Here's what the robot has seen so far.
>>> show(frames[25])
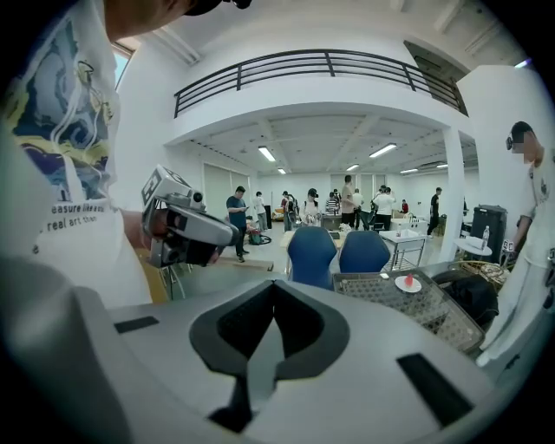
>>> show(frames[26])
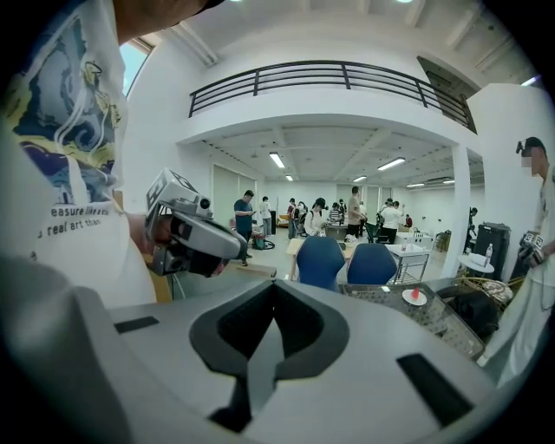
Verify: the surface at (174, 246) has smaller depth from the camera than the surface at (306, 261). Yes.
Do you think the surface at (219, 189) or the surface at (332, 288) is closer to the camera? The surface at (332, 288).
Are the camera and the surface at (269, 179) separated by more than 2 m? Yes.
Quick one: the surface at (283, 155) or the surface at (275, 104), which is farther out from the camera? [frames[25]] The surface at (283, 155).
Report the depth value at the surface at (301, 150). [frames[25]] 3.94 m.
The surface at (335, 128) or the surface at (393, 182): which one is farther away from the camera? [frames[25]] The surface at (393, 182).
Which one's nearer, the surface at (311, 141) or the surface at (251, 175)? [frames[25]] The surface at (311, 141).
